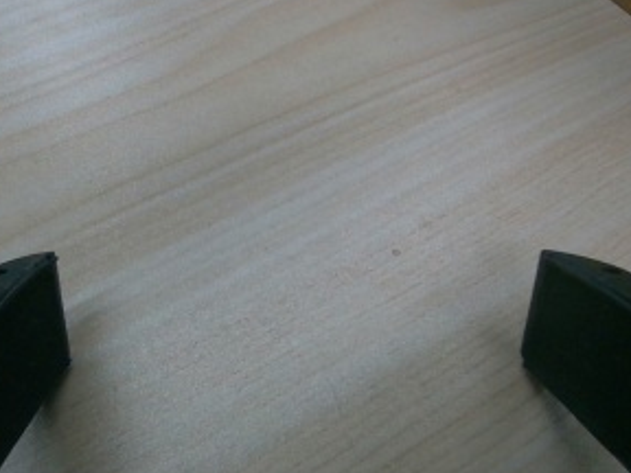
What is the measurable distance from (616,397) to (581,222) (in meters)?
0.061

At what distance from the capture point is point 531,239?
0.121 meters

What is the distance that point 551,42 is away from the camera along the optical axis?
0.151 meters

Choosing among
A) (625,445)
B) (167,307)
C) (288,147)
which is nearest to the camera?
(625,445)

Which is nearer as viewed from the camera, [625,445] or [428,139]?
[625,445]

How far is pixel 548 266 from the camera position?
3.29 inches

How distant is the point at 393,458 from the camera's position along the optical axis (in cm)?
9.5

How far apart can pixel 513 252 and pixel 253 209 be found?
0.205 ft

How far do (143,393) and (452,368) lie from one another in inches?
2.54

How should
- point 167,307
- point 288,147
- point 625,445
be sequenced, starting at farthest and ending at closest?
point 288,147, point 167,307, point 625,445

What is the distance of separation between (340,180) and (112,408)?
0.241ft

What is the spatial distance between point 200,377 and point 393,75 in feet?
0.317

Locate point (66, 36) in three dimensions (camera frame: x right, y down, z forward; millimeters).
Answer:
(-72, -58, 129)

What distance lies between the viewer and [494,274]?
11.5cm

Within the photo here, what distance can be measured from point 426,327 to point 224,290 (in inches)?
1.77

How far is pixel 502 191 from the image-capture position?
0.412ft

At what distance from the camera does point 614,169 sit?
133 millimetres

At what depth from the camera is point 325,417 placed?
96 millimetres

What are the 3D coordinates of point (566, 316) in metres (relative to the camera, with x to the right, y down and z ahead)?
(0.040, 0.013, 0.082)

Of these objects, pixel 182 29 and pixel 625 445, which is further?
pixel 182 29

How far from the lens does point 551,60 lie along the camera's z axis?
148 mm

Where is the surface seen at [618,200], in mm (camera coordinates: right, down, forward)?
(75, -9, 129)

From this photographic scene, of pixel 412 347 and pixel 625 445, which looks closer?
pixel 625 445
